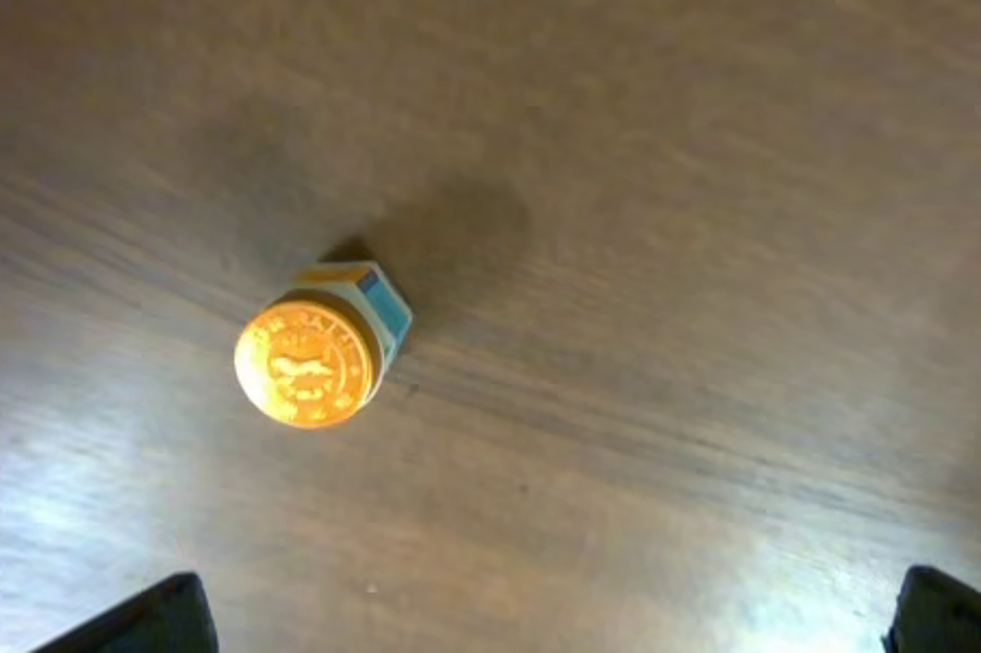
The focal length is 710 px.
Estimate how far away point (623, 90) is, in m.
0.222
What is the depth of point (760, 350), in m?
0.251
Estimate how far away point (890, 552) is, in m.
0.280
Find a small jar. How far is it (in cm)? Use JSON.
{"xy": [320, 346], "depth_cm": 19.6}
